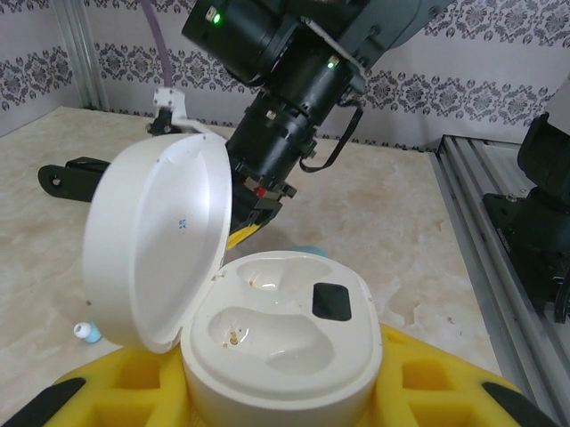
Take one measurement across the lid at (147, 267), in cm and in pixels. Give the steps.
Actual size ≈ 3.8 cm
Edges: (130, 345), (179, 134)
Size in the image = √((179 − 130)² + (345 − 134)²) = 217 px
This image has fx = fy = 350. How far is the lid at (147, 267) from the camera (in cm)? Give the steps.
Distance from the camera = focal length × actual size / size in the image = 350 × 3.8 / 217 = 6.1 cm
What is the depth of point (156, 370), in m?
0.068
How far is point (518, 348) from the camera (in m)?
0.307
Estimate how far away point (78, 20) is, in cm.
65.9
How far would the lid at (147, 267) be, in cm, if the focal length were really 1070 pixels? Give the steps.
Distance from the camera = focal length × actual size / size in the image = 1070 × 3.8 / 217 = 18.7 cm
